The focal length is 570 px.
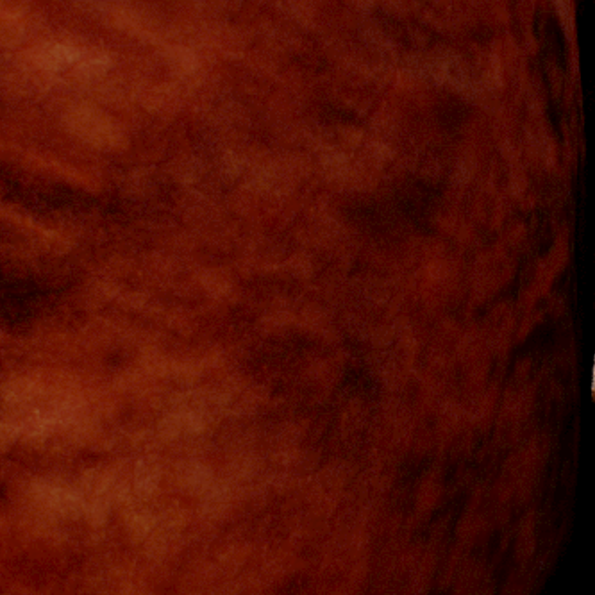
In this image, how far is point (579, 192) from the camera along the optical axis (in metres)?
3.43

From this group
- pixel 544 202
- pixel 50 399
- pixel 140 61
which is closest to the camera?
pixel 50 399

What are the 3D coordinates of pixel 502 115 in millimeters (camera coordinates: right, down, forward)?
(826, -724, 2184)

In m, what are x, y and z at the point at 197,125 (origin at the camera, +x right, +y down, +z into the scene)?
(-0.30, -0.54, 1.85)

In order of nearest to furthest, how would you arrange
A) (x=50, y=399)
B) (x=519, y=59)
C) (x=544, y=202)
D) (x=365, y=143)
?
(x=50, y=399) < (x=365, y=143) < (x=519, y=59) < (x=544, y=202)

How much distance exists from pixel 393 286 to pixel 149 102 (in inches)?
38.2

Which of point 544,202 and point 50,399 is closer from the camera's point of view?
point 50,399

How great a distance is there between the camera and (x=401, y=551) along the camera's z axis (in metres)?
2.07

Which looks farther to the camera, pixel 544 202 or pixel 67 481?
pixel 544 202

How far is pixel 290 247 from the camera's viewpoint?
1.89 metres

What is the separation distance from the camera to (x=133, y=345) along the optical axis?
1.78m

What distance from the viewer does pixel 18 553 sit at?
1739 mm

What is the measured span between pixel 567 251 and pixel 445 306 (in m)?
1.17

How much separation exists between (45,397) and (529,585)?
3024 mm

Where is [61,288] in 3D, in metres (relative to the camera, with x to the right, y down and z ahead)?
(-0.66, -0.02, 1.75)

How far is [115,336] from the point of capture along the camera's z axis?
5.81ft

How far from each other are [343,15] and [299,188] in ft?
2.09

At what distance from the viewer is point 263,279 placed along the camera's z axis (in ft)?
6.13

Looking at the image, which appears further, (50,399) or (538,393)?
(538,393)

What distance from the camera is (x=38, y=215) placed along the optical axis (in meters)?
1.75

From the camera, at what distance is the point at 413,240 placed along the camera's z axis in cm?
198

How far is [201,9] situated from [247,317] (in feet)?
3.26

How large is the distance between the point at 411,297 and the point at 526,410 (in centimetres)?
115
